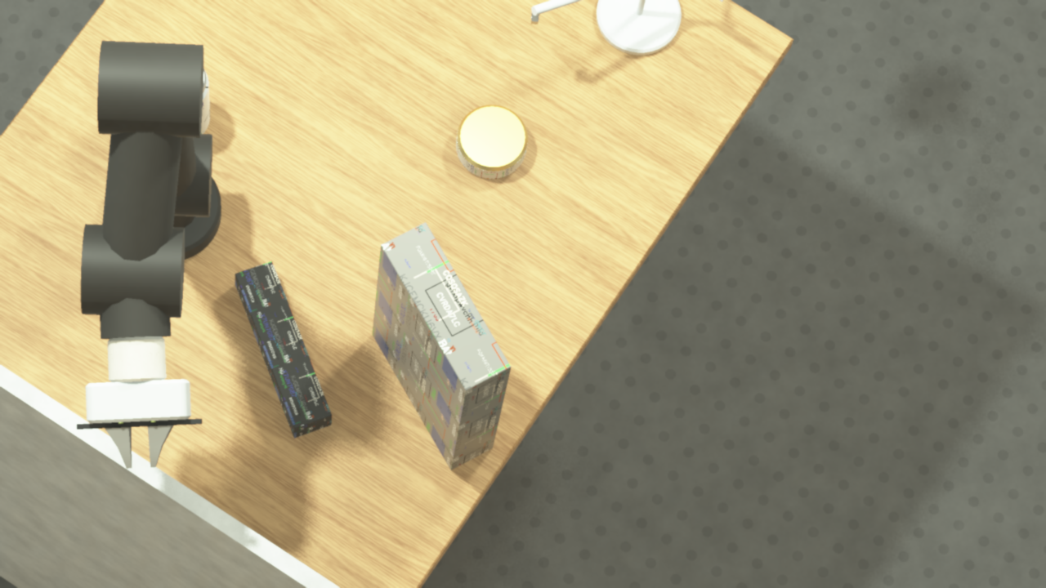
Using depth, how far is the can located at <491, 141> from the box located at <439, 346>? A rough figure will do. Reply in plain English.
The can located at <491, 141> and the box located at <439, 346> sit about 0.5 m from each other.
Distance of the box located at <439, 346> from the lens? A rough figure will do. Reply in plain English.
From where the picture was taken, the box located at <439, 346> is about 3.8 m away.
Which is closest to the camera between the surface at <916, 282> and the can located at <491, 141>? Reply in plain English.
When the surface at <916, 282> and the can located at <491, 141> are compared by distance to the camera, the closer is the can located at <491, 141>.
Which is closer to where the photo was taken from, the surface at <83, 135> or the surface at <829, 526>? Reply in plain English.
Of the surface at <83, 135> and the surface at <829, 526>, nearest the camera position is the surface at <83, 135>.
